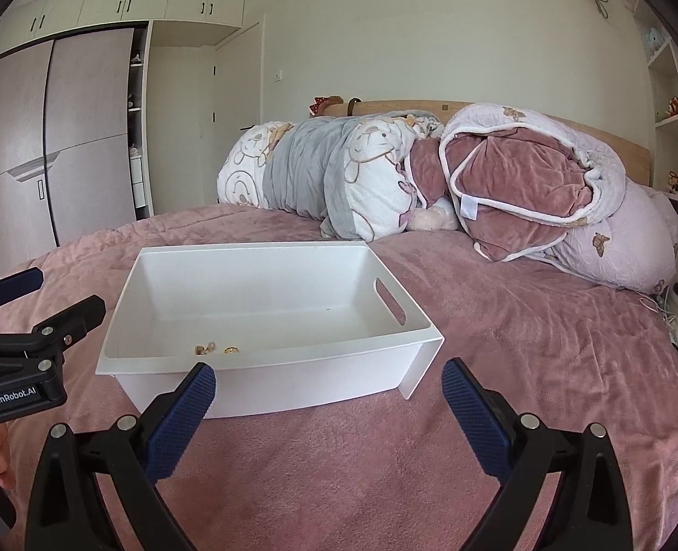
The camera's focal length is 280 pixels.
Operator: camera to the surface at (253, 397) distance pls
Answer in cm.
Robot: Roughly 22.0 centimetres.
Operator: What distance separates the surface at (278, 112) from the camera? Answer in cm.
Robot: Somewhere near 181.5 centimetres.
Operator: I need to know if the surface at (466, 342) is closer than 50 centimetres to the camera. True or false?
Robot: true
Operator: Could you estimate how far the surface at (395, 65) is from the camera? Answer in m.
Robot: Depth: 1.182 metres.
